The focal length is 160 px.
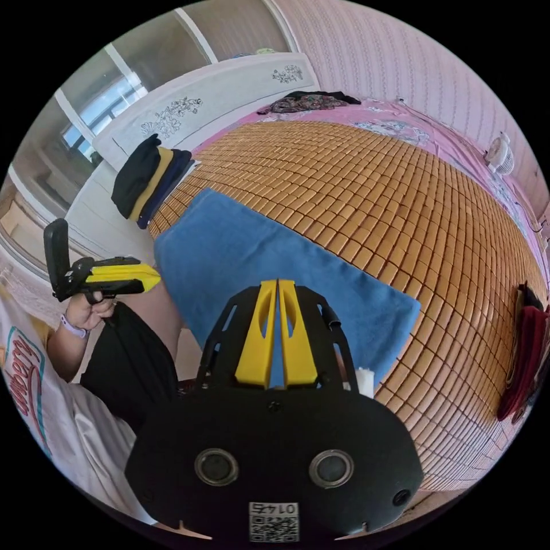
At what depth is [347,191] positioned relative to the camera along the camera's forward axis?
0.379m

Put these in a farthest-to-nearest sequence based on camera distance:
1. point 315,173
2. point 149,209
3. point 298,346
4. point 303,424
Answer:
point 149,209
point 315,173
point 298,346
point 303,424

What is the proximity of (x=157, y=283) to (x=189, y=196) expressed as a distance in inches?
16.25

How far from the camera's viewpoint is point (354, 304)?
26.7cm

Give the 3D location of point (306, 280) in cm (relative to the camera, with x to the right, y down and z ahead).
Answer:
(5.7, -0.3, 30.6)

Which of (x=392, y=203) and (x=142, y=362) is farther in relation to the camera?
(x=392, y=203)

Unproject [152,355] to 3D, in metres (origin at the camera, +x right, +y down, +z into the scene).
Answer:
(-0.301, 0.178, 0.296)

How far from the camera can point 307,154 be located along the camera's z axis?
19.25 inches

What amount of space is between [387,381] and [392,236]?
30.5 centimetres

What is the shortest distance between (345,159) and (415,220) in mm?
320

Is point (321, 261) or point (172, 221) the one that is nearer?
point (321, 261)

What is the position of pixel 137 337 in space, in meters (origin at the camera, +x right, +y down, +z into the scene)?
(-0.335, 0.134, 0.286)

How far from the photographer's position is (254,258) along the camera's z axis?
35.3 centimetres

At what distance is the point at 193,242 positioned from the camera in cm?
41.0

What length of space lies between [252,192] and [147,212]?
23.29 inches

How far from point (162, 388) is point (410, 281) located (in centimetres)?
59.1

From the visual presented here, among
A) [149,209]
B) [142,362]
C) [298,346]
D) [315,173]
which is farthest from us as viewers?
[149,209]

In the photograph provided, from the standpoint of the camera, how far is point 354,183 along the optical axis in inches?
15.16

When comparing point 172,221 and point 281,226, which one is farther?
point 172,221

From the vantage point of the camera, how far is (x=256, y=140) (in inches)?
26.21

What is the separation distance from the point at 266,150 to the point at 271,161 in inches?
5.08

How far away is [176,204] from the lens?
593 millimetres

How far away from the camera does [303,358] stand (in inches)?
2.57
